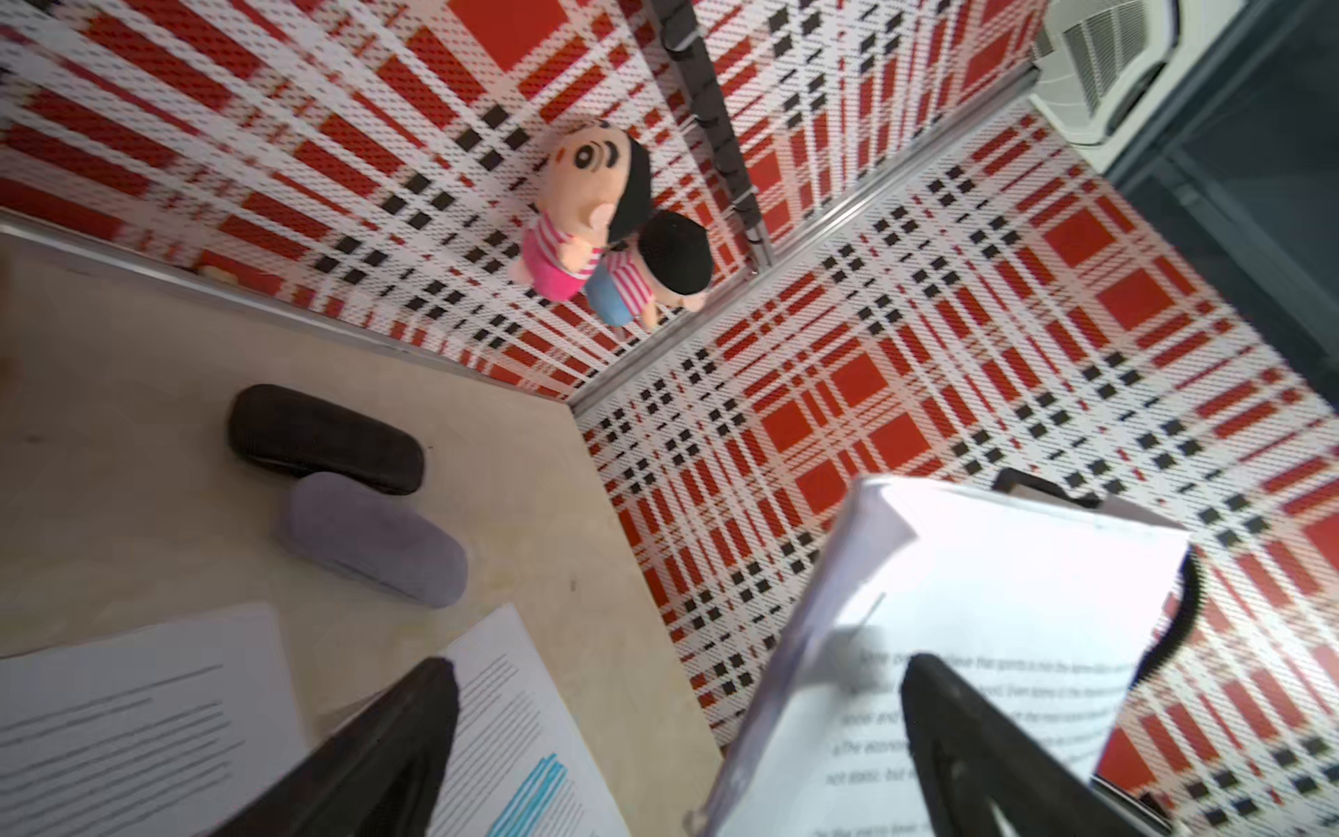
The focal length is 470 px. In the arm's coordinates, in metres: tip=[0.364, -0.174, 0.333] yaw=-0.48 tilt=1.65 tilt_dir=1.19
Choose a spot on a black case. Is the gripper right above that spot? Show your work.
Black case: pixel (290, 431)
Going straight down, the gripper lands at: (677, 679)
Offset right in the image ~ -0.136 m
Offset up in the image ~ 0.267 m
Image right, in the arm's axes = (cos(yaw), sin(yaw)) = (cos(-0.48), sin(-0.48)) = (0.887, -0.462)
Image up, in the arm's axes = (-sin(yaw), cos(yaw)) = (0.462, 0.887)
Move = offset right * image right + offset up * image up = -0.136 * (0.887, -0.462) + 0.267 * (0.462, 0.887) = (0.003, 0.300) m
Target = tip + move = (0.364, -0.174) + (0.003, 0.300) = (0.367, 0.126) m
Length of the move = sqrt(0.003**2 + 0.300**2) = 0.300 m
Lined up (within 0.02 m)? 0.300 >= 0.02, so no
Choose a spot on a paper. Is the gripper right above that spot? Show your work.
Paper: pixel (150, 727)
Going straight down, the gripper lands at: (677, 679)
Offset right in the image ~ -0.046 m
Offset up in the image ~ 0.110 m (measured parallel to the ground, though from here the point appears below the landing spot)
Image right, in the arm's axes = (cos(yaw), sin(yaw)) = (cos(-0.48), sin(-0.48)) = (0.887, -0.462)
Image up, in the arm's axes = (-sin(yaw), cos(yaw)) = (0.462, 0.887)
Move = offset right * image right + offset up * image up = -0.046 * (0.887, -0.462) + 0.110 * (0.462, 0.887) = (0.010, 0.119) m
Target = tip + move = (0.364, -0.174) + (0.010, 0.119) = (0.374, -0.055) m
Length of the move = sqrt(0.010**2 + 0.119**2) = 0.119 m
Lined up (within 0.02 m)? 0.119 >= 0.02, so no
